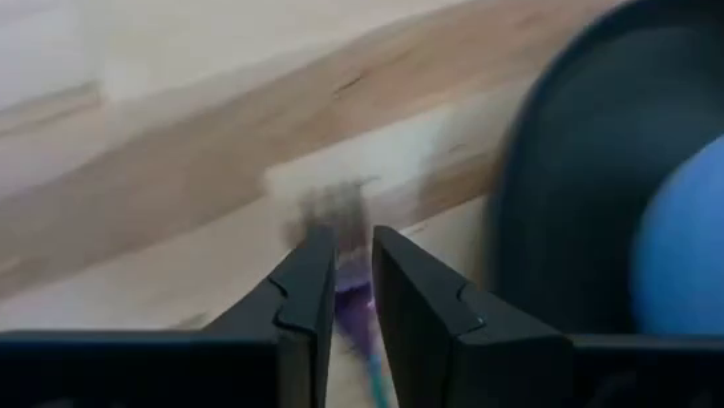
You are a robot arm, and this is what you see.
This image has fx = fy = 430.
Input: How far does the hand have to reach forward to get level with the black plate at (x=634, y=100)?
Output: 4.4 inches
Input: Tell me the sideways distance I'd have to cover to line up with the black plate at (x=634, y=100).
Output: right 5.6 inches
